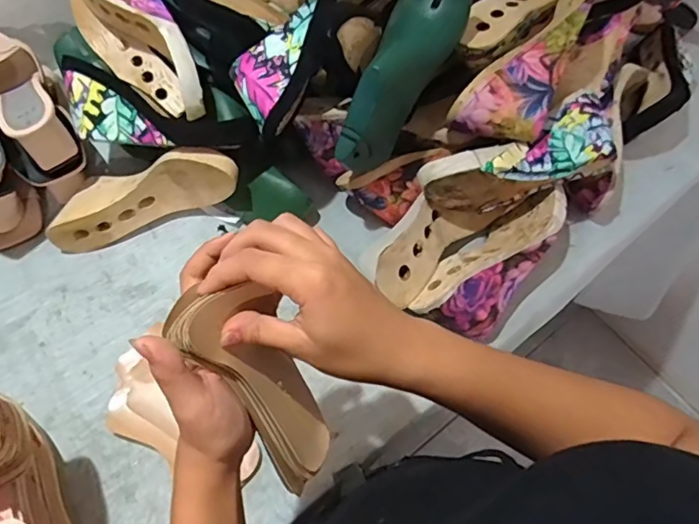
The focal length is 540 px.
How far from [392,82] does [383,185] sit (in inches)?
5.21

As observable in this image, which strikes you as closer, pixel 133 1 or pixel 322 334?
pixel 322 334

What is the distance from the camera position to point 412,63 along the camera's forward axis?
1.732ft

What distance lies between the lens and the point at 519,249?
22.70 inches

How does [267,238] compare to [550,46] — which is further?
[550,46]

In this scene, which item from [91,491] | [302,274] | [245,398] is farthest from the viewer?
[91,491]

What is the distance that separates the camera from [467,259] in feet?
1.93

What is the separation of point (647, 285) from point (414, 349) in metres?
1.00

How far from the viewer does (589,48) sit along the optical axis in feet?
2.08

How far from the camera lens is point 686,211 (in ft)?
3.21

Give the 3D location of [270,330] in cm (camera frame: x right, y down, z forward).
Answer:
(-4.5, 3.9, 30.9)

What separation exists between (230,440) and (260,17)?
1.508 feet

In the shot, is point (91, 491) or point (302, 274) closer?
point (302, 274)

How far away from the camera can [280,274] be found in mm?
290

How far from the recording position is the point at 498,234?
62.8 centimetres

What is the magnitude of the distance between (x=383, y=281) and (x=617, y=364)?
3.605ft

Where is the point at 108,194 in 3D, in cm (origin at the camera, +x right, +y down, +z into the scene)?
(-28.1, -7.9, 60.9)

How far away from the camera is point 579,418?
331 mm

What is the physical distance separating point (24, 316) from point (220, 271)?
0.42 meters

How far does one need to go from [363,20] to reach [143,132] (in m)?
0.27

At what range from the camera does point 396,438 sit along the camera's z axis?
0.55 metres

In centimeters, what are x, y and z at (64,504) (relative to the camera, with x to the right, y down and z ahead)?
(-26.3, 22.4, 49.3)

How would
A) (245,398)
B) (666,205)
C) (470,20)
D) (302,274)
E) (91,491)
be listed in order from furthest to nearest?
(666,205), (470,20), (91,491), (245,398), (302,274)
